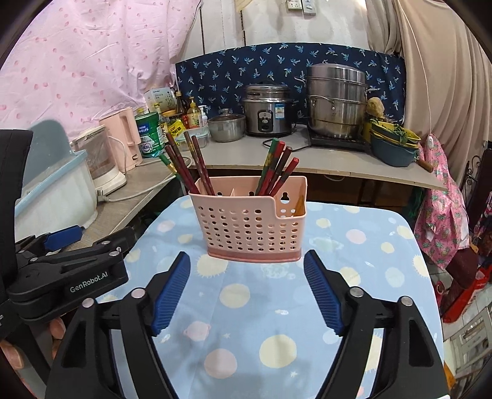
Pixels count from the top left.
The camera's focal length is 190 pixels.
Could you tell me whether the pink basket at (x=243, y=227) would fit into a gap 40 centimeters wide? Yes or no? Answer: Yes.
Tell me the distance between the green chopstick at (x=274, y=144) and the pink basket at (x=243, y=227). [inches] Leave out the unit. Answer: 5.6
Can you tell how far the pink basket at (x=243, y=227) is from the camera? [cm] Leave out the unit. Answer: 30.5
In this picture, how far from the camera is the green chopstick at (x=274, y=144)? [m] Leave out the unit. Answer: 0.222
